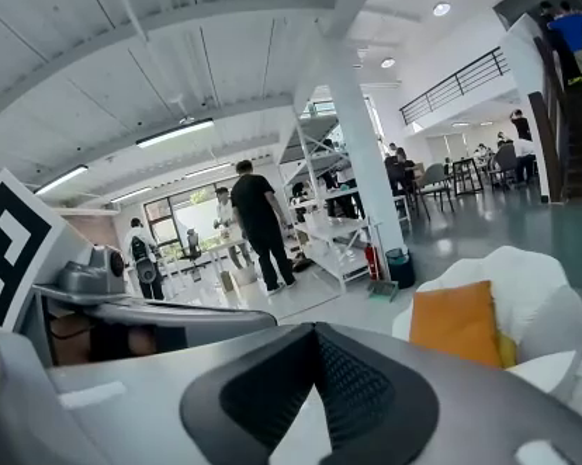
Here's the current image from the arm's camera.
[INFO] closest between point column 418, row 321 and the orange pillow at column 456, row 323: the orange pillow at column 456, row 323
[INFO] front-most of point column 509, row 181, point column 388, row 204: point column 388, row 204
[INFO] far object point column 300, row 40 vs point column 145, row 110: point column 145, row 110
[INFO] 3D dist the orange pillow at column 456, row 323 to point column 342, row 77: 225 centimeters
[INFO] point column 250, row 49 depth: 195 centimeters
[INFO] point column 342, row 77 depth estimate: 179 centimeters
